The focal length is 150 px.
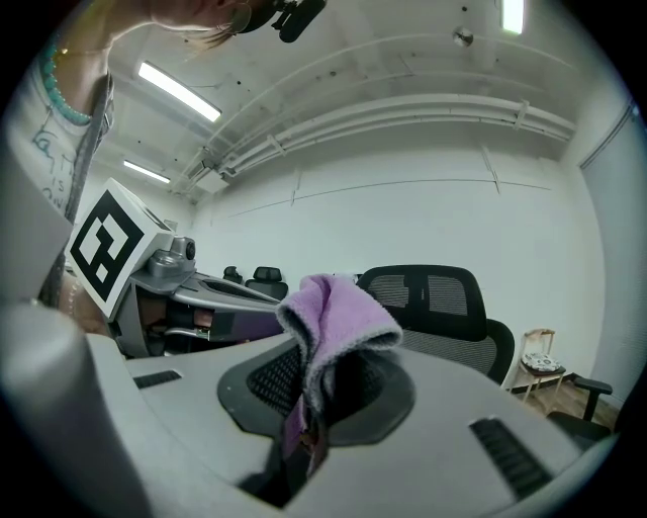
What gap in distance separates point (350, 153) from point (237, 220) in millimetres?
2220

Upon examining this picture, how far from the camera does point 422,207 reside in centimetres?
129.4

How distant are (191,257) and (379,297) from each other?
1.374ft

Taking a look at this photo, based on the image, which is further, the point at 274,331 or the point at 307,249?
the point at 307,249

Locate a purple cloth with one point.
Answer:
[334, 322]

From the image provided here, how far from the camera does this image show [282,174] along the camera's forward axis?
2.275 meters

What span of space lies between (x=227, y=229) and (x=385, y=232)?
2769 mm

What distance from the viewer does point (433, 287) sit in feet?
1.086

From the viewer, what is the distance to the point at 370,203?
60.51 inches

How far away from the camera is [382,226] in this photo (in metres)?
1.439

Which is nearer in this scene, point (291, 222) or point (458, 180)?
point (458, 180)

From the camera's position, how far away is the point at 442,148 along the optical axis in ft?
4.139

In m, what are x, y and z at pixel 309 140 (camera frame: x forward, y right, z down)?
(1.627, -0.166, -1.438)

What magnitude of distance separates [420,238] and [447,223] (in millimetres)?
303

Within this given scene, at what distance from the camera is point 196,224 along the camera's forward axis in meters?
3.610

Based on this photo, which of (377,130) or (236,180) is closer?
(377,130)

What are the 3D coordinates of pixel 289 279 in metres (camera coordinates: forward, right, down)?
(1.805, -0.405, 0.280)

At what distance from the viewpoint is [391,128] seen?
158.3 centimetres
